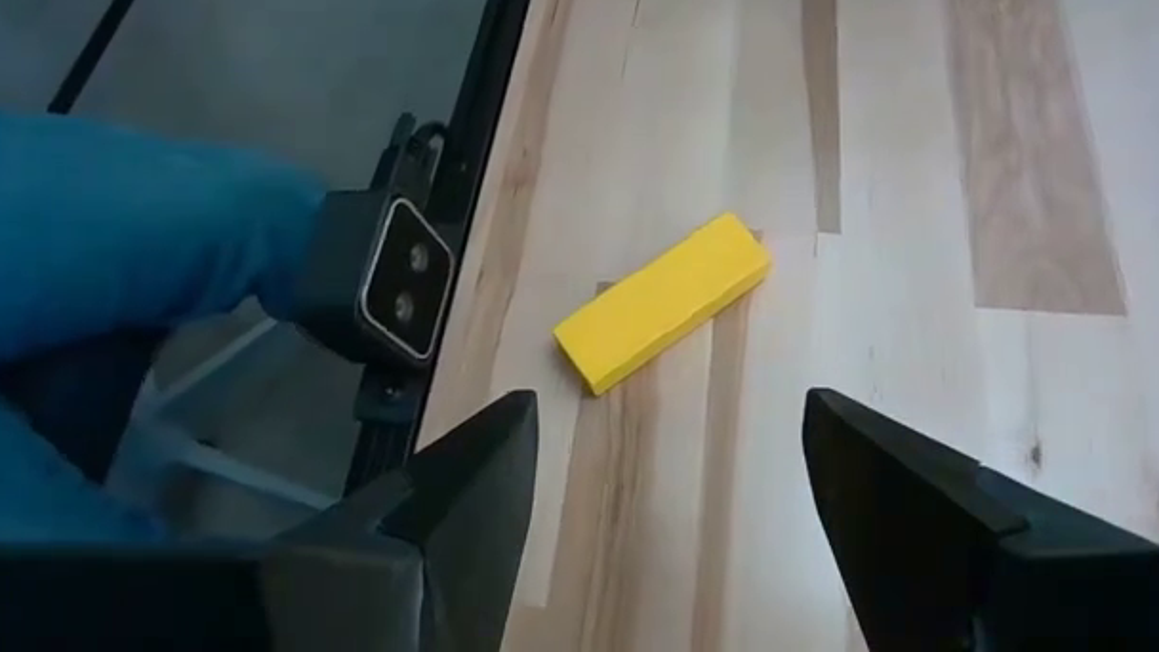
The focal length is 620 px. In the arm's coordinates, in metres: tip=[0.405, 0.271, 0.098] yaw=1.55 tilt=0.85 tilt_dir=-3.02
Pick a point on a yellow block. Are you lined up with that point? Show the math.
Yellow block: pixel (660, 304)
Going straight down, the gripper lands at: (693, 511)
Gap right in the picture: about -0.005 m
Gap up in the picture: about 0.064 m
Picture right, in the arm's axes = (cos(yaw), sin(yaw)) = (cos(1.55), sin(1.55)) = (0.021, 1.000)
Picture up, in the arm's axes = (-sin(yaw), cos(yaw)) = (-1.000, 0.021)
Move = gap right * picture right + gap up * picture up = -0.005 * (0.021, 1.000) + 0.064 * (-1.000, 0.021) = (-0.064, -0.004) m
Target = tip + move = (0.405, 0.271) + (-0.064, -0.004) = (0.341, 0.267) m
Length of the move = sqrt((-0.064)^2 + (-0.004)^2) = 0.064 m
Lined up (within 0.02 m)? 0.064 >= 0.02, so no
